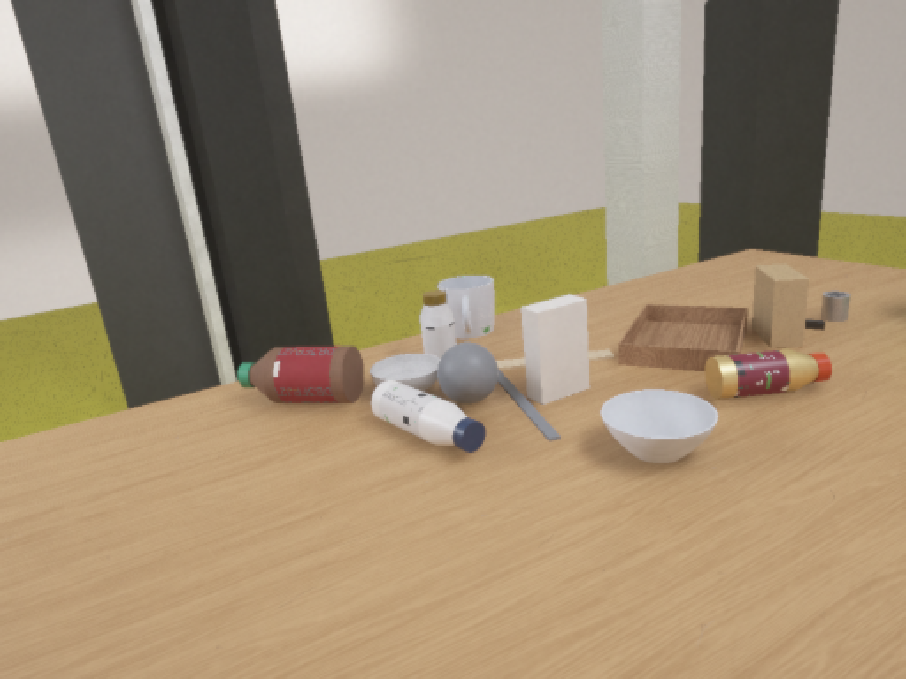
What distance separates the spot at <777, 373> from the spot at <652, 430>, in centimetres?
15
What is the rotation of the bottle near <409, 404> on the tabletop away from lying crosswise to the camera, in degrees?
49
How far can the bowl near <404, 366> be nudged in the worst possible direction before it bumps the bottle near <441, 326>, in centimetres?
3
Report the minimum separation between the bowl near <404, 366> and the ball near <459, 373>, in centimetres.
1
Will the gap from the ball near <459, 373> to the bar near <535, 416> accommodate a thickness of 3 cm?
no
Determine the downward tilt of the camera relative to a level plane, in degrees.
18
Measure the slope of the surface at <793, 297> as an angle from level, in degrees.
90
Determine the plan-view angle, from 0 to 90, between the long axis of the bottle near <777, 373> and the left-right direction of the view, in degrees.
2
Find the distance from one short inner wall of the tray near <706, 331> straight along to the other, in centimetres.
17
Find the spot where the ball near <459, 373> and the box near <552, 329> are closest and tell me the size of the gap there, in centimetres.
3
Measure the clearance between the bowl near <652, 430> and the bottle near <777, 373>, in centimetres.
7
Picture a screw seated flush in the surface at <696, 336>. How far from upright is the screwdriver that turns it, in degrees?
0
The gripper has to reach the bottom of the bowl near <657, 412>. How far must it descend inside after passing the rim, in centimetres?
3
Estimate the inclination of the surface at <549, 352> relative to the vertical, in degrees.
0
